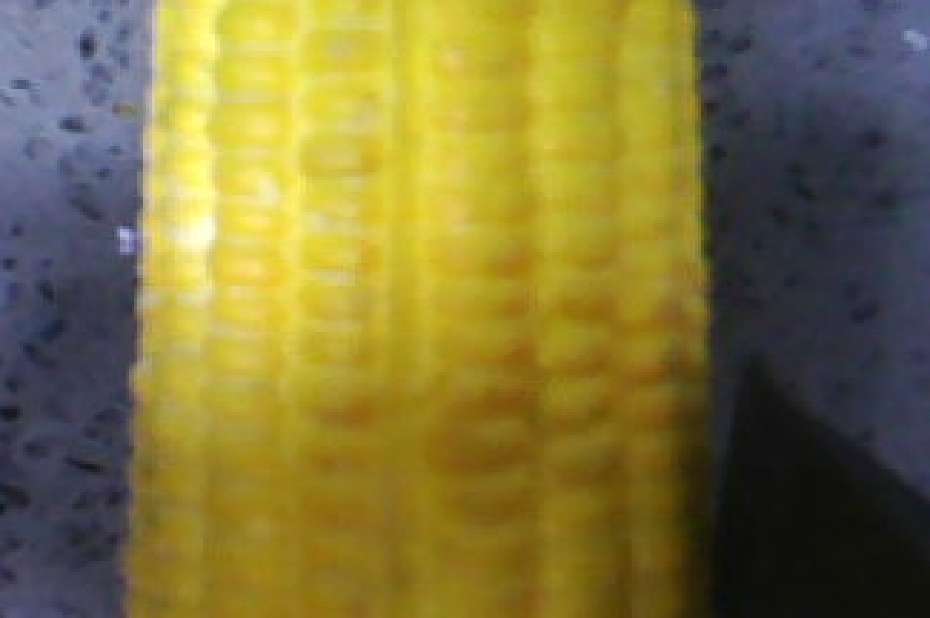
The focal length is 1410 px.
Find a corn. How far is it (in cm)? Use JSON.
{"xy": [416, 613], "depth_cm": 10.6}
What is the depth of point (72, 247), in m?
0.150
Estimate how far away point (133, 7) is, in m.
0.151
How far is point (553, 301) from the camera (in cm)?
10.9
